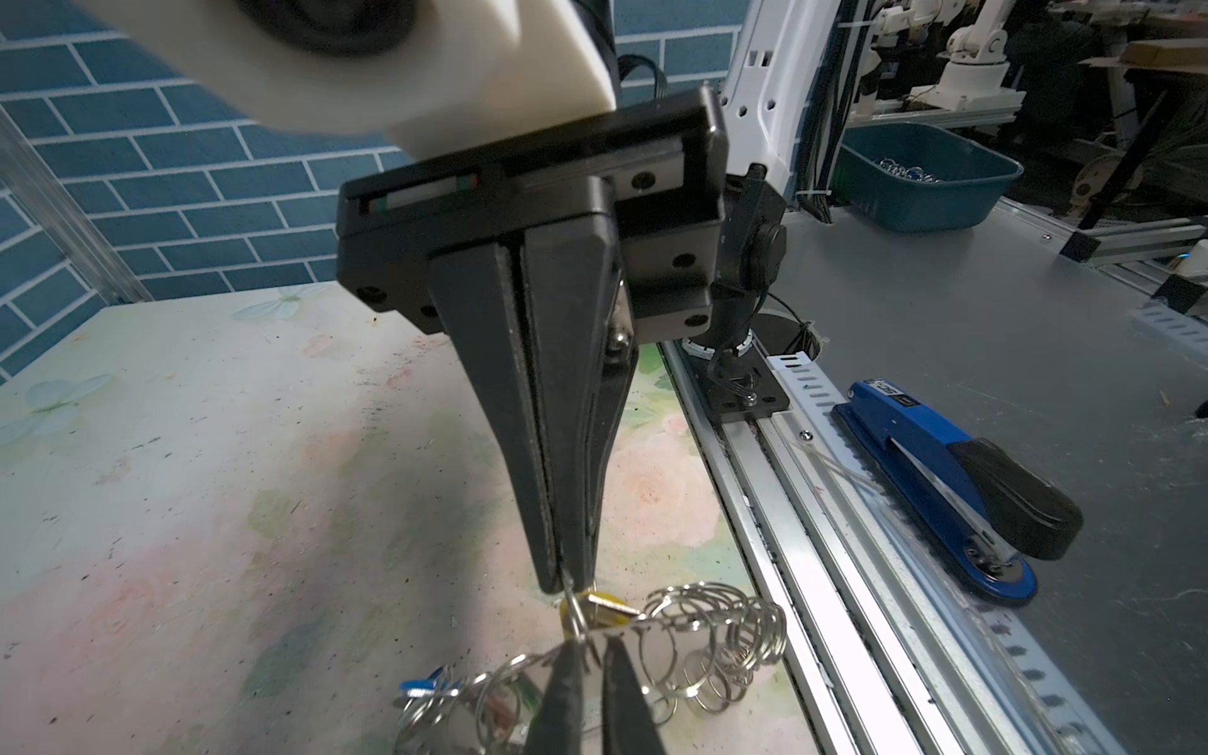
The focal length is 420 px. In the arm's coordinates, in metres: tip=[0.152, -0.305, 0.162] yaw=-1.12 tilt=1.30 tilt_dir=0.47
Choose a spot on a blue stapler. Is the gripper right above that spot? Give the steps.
Blue stapler: pixel (991, 512)
Where the gripper would land: below the picture
Error right in the picture ≈ 0.220 m
Error up in the picture ≈ 0.101 m
Picture right, in the arm's axes = (cos(yaw), sin(yaw)) = (cos(-1.12), sin(-1.12)) = (0.436, -0.900)
Picture up, in the arm's axes = (-sin(yaw), cos(yaw)) = (0.900, 0.436)
Move = error right * picture right + error up * picture up = 0.220 * (0.436, -0.900) + 0.101 * (0.900, 0.436) = (0.187, -0.154) m
Target = tip + move = (0.152, -0.305) + (0.187, -0.154) = (0.339, -0.459) m
Length of the move = sqrt(0.187^2 + (-0.154)^2) = 0.242 m
Lined up (within 0.02 m)? 0.242 >= 0.02, so no
